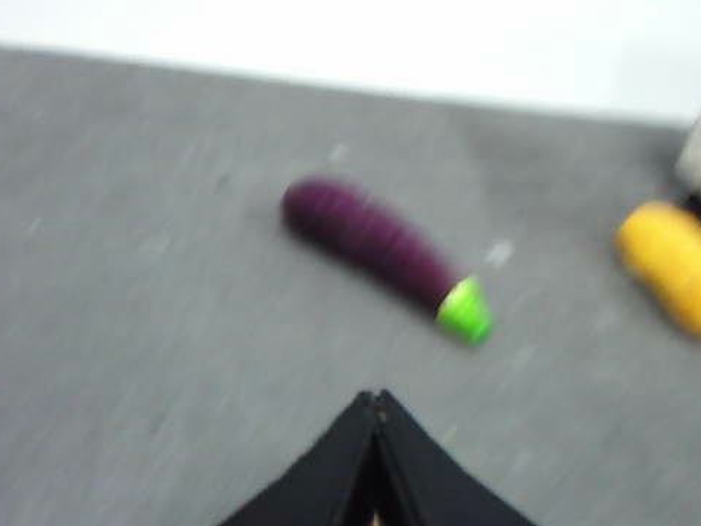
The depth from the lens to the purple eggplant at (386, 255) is 40.0 cm.
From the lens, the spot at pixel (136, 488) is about 26.8 cm away.
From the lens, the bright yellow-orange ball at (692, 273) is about 41.5 cm away.
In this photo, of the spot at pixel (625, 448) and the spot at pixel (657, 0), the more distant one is the spot at pixel (657, 0).
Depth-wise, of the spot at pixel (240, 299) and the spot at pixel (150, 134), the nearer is the spot at pixel (240, 299).
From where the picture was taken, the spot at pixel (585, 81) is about 76.5 cm away.
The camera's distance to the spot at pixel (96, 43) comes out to 70.7 cm.
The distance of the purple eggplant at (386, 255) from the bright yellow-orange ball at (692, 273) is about 19.4 cm.
